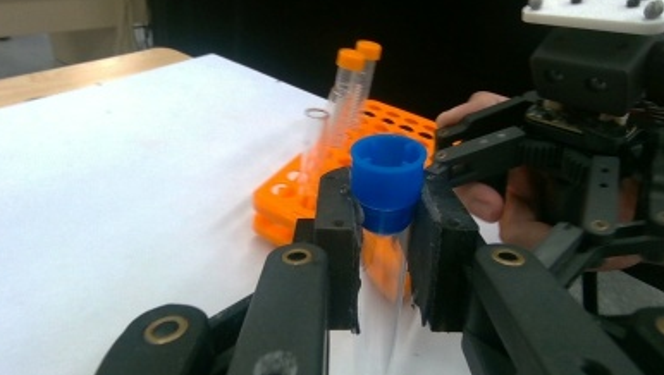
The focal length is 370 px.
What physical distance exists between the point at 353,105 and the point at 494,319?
0.280m

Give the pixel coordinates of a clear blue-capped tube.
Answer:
(386, 272)

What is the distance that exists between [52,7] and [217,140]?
1.465 meters

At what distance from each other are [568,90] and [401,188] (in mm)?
126

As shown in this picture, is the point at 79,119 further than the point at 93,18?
No

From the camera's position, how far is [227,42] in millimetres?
1386

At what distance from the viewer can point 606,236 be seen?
128 mm

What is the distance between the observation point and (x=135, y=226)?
0.925 feet

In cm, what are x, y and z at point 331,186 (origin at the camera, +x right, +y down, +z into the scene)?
(0.0, 0.0, 10.0)

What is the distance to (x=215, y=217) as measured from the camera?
1.004 ft

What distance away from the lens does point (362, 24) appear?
108.2cm

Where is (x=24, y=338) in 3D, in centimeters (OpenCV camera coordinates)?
(-16.6, 8.2, 20.3)

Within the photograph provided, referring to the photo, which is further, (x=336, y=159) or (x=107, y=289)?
(x=336, y=159)

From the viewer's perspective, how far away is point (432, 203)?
0.086m

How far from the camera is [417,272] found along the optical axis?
90mm

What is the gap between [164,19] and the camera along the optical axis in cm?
131.1

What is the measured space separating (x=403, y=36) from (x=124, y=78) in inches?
30.49

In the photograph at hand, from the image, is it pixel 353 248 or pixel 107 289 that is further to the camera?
pixel 107 289
